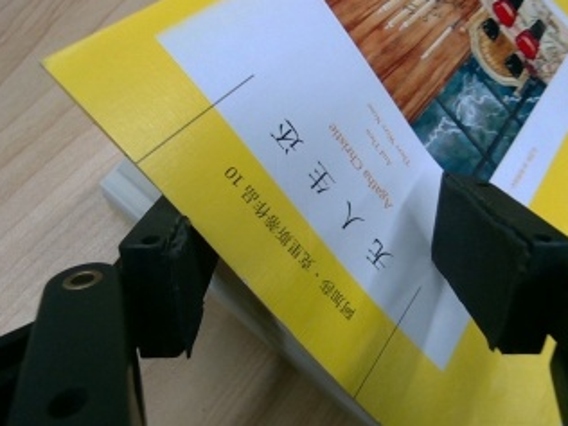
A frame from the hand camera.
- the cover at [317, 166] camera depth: 4.1 inches.
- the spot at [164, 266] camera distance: 2.7 inches.
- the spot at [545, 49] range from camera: 5.9 inches.
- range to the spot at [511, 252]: 2.8 inches.
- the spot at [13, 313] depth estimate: 4.6 inches.
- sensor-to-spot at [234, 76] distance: 3.9 inches.
